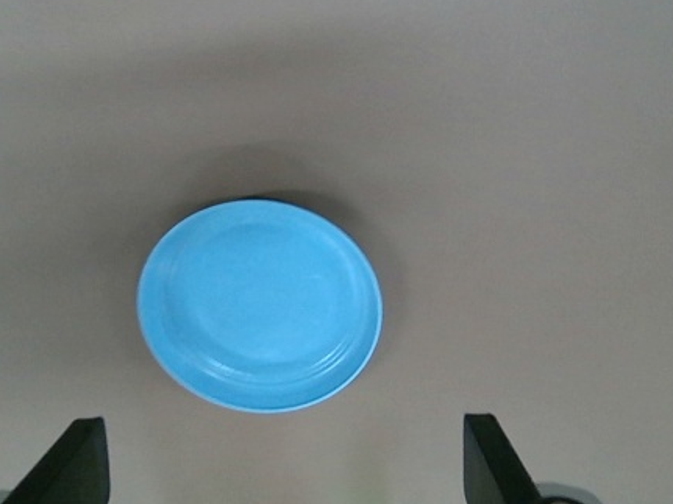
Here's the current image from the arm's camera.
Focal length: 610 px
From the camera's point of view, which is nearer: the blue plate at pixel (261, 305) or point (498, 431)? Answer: point (498, 431)
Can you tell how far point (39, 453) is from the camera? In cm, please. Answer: approx. 59 centimeters
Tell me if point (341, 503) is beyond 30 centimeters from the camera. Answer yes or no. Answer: yes
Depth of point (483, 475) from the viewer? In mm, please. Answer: approx. 133 millimeters
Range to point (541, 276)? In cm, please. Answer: approx. 50 centimeters
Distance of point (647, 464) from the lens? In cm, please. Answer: approx. 59 centimeters
